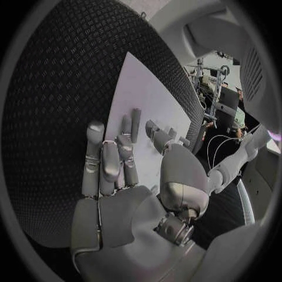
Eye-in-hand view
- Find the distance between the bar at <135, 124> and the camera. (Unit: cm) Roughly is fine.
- 13 cm
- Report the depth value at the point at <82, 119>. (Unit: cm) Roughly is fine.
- 9 cm
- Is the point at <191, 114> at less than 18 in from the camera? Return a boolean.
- true
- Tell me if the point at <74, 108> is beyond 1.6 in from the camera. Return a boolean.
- true
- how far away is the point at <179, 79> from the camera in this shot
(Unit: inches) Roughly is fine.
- 7 in
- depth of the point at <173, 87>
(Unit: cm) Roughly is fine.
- 18 cm
